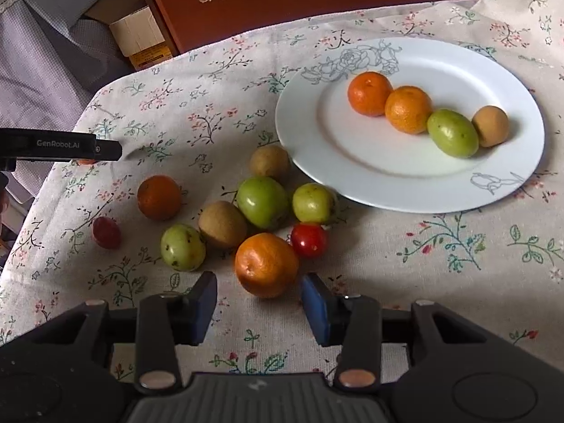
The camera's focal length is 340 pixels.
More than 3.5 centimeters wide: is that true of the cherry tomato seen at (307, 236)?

No.

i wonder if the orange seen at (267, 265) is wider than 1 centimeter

Yes.

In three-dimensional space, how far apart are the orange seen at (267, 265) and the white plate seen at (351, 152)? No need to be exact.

About 10 centimeters.

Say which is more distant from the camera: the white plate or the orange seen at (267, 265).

The white plate.

